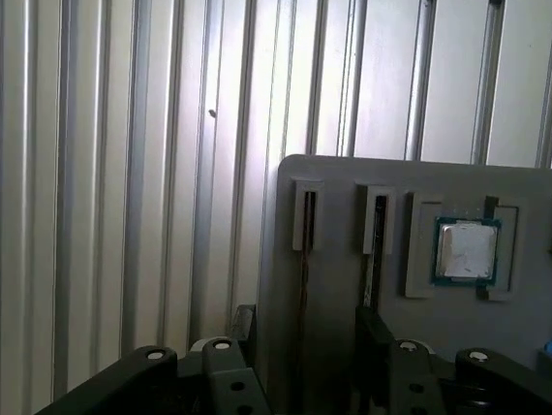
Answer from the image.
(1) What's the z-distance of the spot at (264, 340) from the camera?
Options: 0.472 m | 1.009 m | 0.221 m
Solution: 0.221 m
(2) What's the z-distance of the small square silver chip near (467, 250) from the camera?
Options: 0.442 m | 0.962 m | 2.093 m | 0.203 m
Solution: 0.203 m
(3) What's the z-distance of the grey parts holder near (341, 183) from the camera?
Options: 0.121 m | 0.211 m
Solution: 0.211 m
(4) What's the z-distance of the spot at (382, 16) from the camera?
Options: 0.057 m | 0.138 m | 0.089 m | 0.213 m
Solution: 0.213 m
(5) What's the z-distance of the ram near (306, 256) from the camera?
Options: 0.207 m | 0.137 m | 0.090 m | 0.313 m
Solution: 0.207 m
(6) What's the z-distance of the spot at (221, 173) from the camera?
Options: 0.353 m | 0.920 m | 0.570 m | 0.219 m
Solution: 0.219 m
